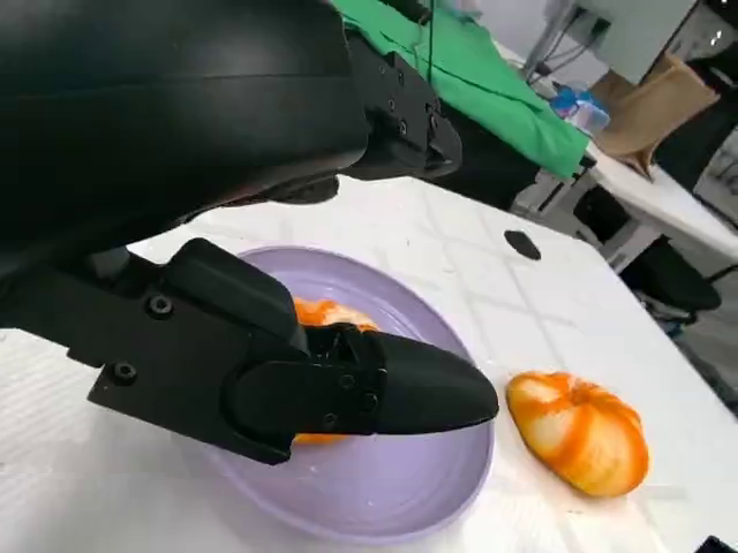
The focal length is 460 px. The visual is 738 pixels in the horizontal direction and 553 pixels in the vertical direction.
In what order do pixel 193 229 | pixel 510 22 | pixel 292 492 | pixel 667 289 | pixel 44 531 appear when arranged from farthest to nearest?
pixel 510 22 > pixel 667 289 > pixel 193 229 > pixel 292 492 > pixel 44 531

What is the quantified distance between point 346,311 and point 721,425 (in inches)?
18.26

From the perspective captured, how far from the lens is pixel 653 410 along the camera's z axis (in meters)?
0.447

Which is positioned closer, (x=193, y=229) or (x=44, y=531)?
(x=44, y=531)

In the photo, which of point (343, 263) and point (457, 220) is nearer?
point (343, 263)

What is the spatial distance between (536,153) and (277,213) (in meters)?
0.541

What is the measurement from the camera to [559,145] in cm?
77.4

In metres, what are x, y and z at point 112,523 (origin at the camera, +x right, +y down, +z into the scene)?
(-0.106, 0.100, 0.181)

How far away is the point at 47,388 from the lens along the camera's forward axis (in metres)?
0.208

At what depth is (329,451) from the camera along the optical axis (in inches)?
9.81

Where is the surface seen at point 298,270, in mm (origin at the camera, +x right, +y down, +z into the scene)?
(-55, -6, 325)

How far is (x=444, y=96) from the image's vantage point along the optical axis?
2.304ft

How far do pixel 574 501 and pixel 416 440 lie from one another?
124 mm

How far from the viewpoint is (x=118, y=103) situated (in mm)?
56

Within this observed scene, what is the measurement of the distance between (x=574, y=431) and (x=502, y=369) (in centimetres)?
8.7

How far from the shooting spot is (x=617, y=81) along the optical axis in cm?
113.2

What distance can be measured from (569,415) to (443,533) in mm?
124

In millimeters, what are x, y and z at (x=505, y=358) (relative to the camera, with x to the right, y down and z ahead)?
(114, 71, 396)

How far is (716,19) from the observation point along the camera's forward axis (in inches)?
173.02

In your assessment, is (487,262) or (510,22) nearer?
(487,262)

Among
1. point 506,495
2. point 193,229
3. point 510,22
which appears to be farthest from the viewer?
point 510,22

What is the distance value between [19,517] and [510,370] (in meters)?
0.330

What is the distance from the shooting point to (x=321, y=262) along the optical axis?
1.095 feet
